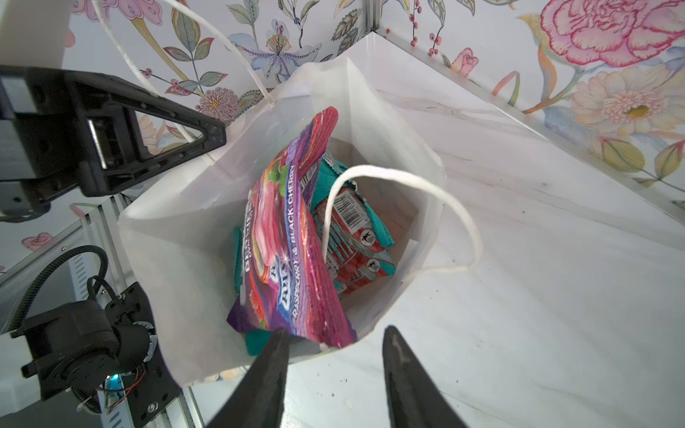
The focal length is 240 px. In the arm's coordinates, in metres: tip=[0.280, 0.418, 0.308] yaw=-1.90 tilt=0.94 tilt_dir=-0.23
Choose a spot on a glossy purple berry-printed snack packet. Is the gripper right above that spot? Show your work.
Glossy purple berry-printed snack packet: at (289, 296)
Going straight down, the gripper lands at: (340, 336)
Gap right in the picture ≈ -0.032 m
Gap up in the picture ≈ 0.020 m
Picture right, in the arm's axes = (cos(yaw), sin(yaw)) = (cos(-1.90), sin(-1.90)) = (-0.323, -0.946)
Picture up, in the arm's axes = (-sin(yaw), cos(yaw)) = (0.946, -0.323)
Move = gap right × picture right + gap up × picture up = -0.032 × (-0.323, -0.946) + 0.020 × (0.946, -0.323) = (0.029, 0.024) m
New position = tip + move = (0.280, 0.418) + (0.029, 0.024) = (0.309, 0.442) m
Length of the move = √(0.029² + 0.024²) = 0.038 m
Lined up (within 0.02 m)? 0.038 ≥ 0.02, so no
